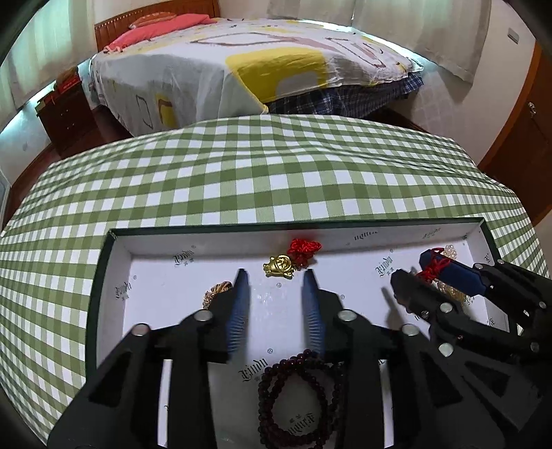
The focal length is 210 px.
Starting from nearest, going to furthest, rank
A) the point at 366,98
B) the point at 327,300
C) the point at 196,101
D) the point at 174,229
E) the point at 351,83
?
the point at 327,300 < the point at 174,229 < the point at 196,101 < the point at 351,83 < the point at 366,98

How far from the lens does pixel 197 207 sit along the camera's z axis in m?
0.169

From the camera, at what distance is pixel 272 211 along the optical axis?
16.9 centimetres

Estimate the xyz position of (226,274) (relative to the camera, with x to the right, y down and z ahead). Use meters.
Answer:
(-0.034, 0.035, 0.137)

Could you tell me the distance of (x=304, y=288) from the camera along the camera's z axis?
127 mm

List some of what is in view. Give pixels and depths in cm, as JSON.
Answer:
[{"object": "white-lined box", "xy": [114, 276], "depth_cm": 11.1}]

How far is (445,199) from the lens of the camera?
0.616 feet

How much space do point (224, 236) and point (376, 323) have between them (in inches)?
4.62

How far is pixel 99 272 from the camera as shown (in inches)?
3.87

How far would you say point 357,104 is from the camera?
56.3cm

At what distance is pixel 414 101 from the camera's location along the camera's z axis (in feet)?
3.563

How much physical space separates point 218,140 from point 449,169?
0.352 meters

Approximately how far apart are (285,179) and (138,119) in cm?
68.7

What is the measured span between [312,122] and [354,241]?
21.5cm

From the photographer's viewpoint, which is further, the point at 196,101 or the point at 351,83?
the point at 351,83

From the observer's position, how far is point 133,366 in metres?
0.046

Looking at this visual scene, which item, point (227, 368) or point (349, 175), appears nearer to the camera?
point (227, 368)

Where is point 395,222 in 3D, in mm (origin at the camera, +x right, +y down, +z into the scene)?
(84, 0, 134)
